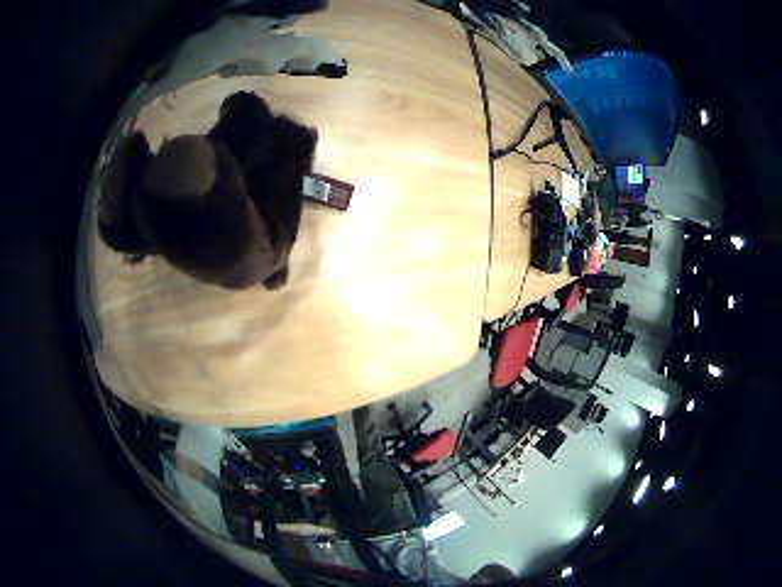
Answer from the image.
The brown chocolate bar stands 3.0 cm high.
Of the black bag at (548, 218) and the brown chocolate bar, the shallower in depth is the brown chocolate bar.
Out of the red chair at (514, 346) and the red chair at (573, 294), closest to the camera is the red chair at (514, 346).
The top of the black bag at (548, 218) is 1.7 cm above the tabletop.
